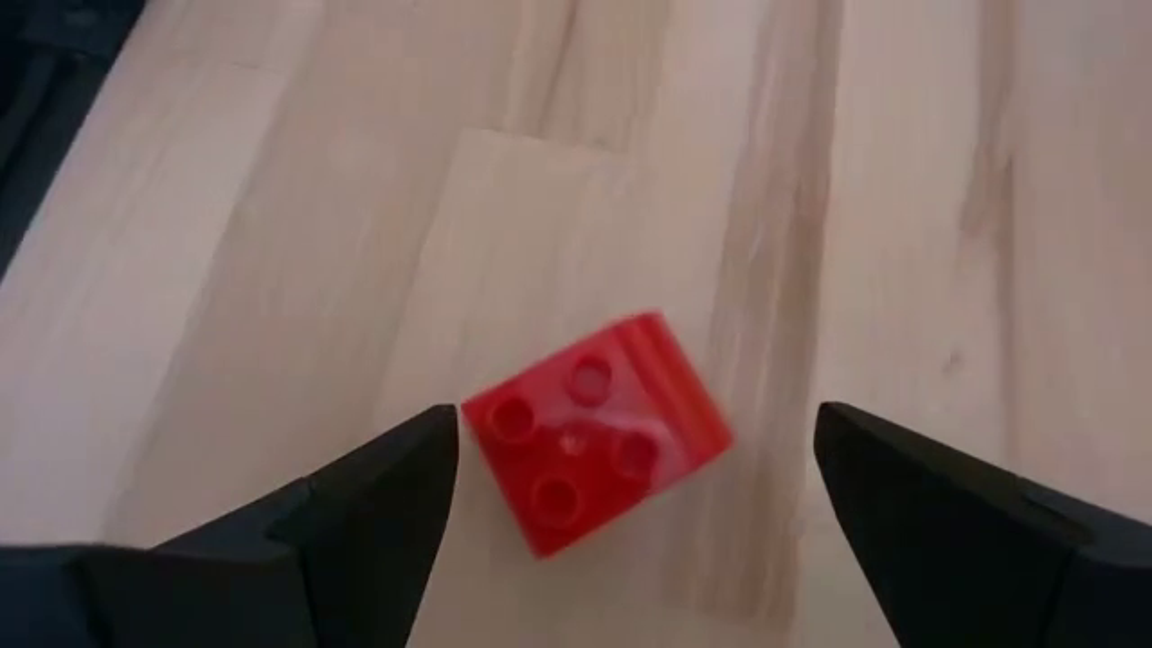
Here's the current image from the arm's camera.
Q1. The red block length? Give it in m.
A1. 0.043

Q2. How wide should I open the fingers to get around the red block? Give it in m.
A2. 0.029

Q3. Where along the depth axis is the red block, counting from the camera? Give it in m.
A3. 0.103

